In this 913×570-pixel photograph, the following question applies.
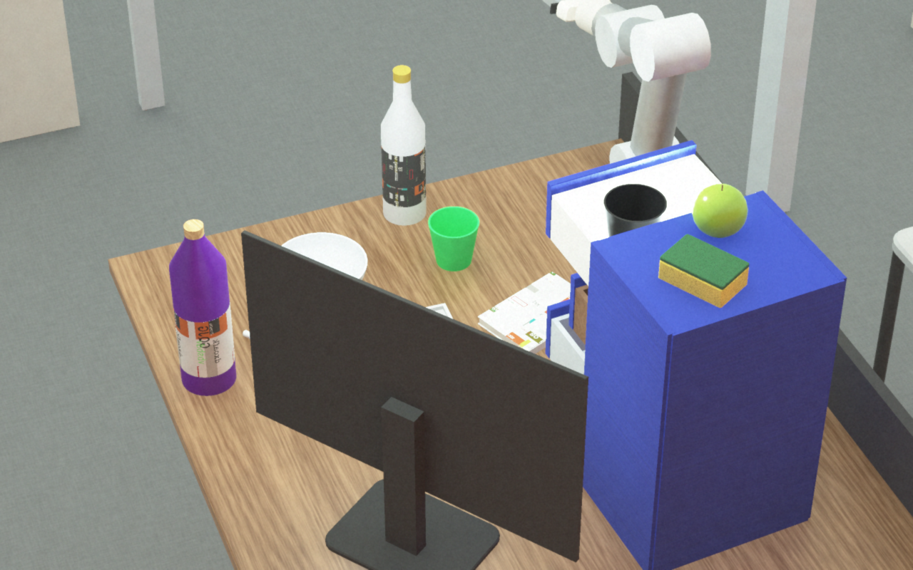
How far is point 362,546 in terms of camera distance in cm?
309.7

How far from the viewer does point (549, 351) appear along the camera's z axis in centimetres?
323.0

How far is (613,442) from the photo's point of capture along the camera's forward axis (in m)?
3.044

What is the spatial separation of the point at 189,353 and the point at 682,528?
831mm

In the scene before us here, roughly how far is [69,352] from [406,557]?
67.31 inches

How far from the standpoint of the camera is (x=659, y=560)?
3048 millimetres

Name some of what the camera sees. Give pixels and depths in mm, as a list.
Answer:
- book (526, 313): 3492 mm

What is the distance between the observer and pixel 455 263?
358.5cm

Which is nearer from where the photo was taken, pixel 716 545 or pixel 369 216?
pixel 716 545

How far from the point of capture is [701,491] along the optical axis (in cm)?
299.3

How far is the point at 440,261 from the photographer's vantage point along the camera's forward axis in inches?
141.50

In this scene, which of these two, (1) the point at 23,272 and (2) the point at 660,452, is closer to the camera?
(2) the point at 660,452

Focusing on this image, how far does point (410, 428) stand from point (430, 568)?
257 millimetres

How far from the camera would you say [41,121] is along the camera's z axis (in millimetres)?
5183

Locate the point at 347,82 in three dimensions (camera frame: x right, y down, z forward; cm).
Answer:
(-27.9, -51.7, 538.2)

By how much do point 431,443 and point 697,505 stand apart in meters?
0.393

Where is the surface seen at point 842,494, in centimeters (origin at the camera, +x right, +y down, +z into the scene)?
(58.3, 31.7, 319.3)

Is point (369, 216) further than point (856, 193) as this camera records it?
No
